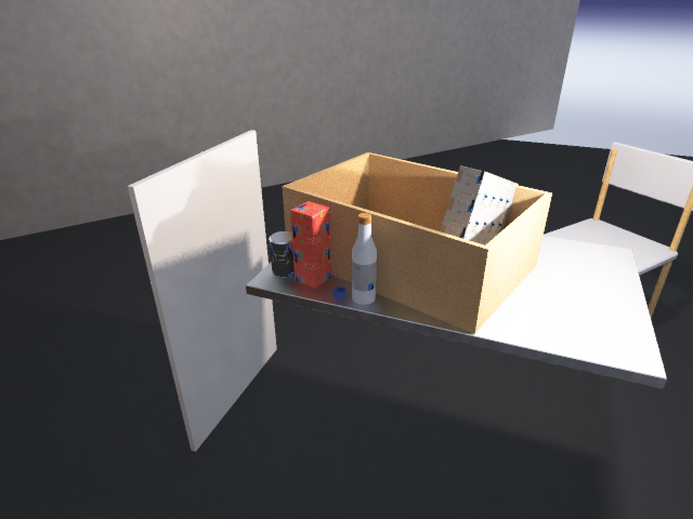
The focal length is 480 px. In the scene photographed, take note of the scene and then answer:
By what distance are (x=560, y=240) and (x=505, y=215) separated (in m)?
0.310

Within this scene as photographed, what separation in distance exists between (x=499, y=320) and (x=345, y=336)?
1.274 meters

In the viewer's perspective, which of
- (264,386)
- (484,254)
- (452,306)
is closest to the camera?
(484,254)

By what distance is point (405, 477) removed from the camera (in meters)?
1.665

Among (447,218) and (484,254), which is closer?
(484,254)

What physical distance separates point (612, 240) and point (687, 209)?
310 millimetres

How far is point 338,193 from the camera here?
4.948ft

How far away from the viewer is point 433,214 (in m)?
1.509

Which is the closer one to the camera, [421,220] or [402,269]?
[402,269]

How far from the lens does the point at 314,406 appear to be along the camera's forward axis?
1952 millimetres

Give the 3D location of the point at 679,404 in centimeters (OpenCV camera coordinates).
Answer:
(135.1, 59.1, 194.9)

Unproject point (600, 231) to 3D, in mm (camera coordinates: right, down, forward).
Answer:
(1216, -132, 2298)

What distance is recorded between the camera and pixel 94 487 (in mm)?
1637

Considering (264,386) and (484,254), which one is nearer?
(484,254)

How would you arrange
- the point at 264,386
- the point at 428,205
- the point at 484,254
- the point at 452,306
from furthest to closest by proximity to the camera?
1. the point at 264,386
2. the point at 428,205
3. the point at 452,306
4. the point at 484,254

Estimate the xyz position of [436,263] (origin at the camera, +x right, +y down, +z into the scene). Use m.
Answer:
(0.205, 0.009, 1.089)

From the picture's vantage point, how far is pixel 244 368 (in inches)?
78.57

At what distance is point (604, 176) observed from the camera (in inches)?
90.90

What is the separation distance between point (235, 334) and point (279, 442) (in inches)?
17.39

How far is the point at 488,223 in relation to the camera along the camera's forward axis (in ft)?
3.981

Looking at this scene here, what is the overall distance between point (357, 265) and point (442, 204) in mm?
456

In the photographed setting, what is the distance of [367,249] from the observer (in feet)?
3.723

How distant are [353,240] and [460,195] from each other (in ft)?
0.963
